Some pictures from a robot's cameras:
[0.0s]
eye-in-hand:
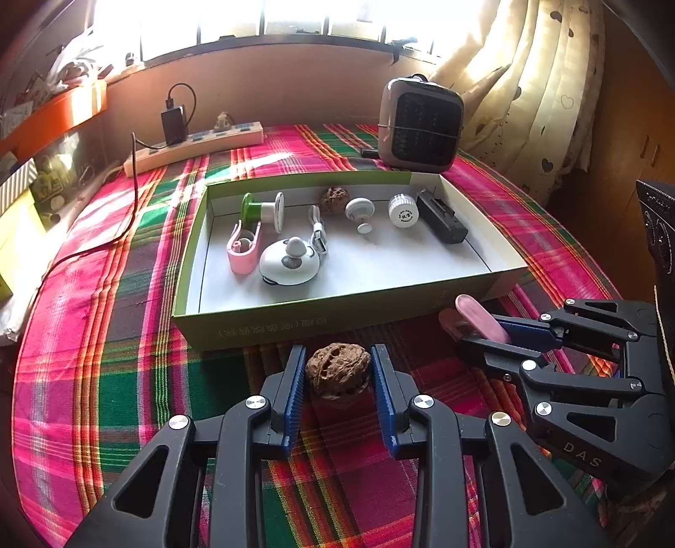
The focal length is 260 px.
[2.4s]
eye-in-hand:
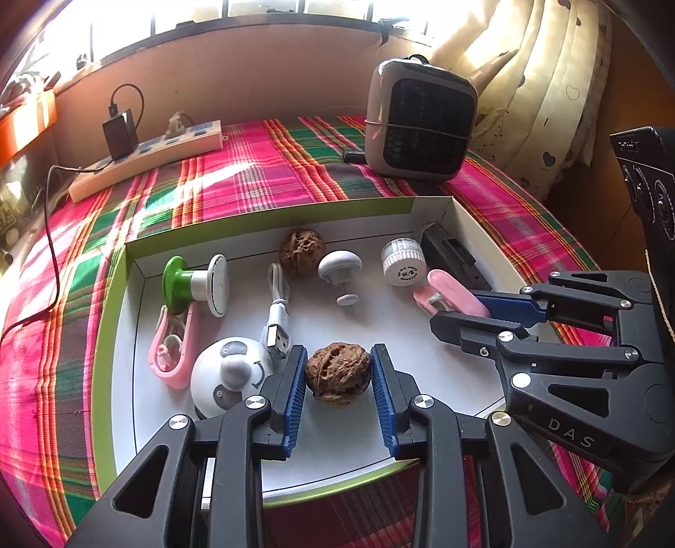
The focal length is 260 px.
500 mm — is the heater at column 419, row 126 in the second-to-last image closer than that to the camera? yes
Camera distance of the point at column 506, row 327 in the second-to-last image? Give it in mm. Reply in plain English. 129 mm, roughly.
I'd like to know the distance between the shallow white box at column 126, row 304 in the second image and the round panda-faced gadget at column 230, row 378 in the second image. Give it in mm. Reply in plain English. My estimate is 89 mm.
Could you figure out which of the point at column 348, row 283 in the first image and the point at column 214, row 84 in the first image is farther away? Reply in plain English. The farther one is the point at column 214, row 84 in the first image.
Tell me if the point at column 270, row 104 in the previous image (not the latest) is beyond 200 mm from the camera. yes
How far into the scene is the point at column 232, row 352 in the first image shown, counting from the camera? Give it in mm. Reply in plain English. Looks like 142 mm.
